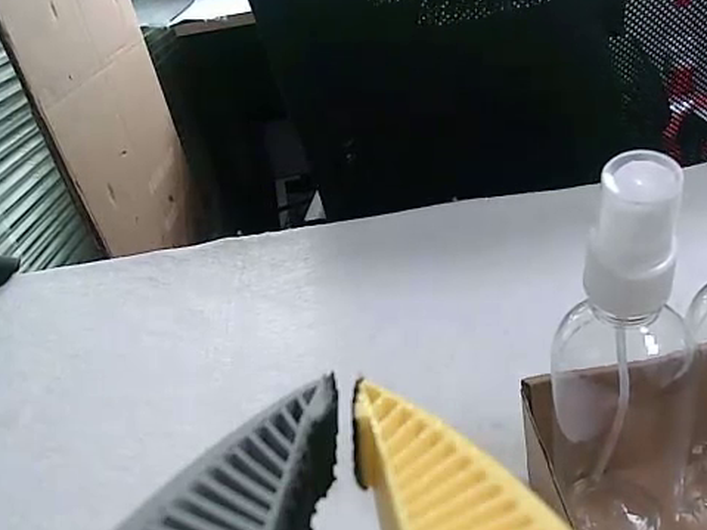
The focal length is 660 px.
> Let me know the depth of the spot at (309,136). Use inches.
27.7 inches from the camera.
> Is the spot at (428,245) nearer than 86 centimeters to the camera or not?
Yes.
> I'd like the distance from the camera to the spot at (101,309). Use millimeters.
Its depth is about 511 millimeters.
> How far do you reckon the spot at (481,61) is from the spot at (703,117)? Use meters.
0.240 meters
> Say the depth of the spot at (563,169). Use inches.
About 27.4 inches from the camera.
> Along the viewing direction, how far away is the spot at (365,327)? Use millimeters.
419 millimeters from the camera.
